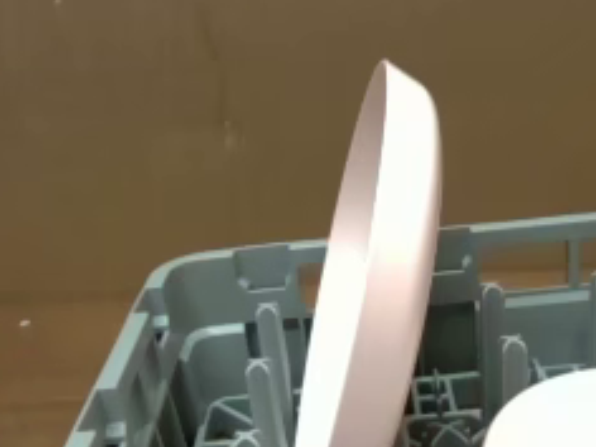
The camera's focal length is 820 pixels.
Of the surface at column 493, row 440 and the surface at column 556, row 34, the one farther from the camera is the surface at column 556, row 34.
For the surface at column 251, row 51 versus the surface at column 465, row 443, closer to the camera is the surface at column 465, row 443.
The surface at column 529, row 256 is at a depth of 18 in.
Seen from the camera, the surface at column 584, row 8 lies at a depth of 22 in.
The camera sees the surface at column 372, row 54 at a depth of 23 in.
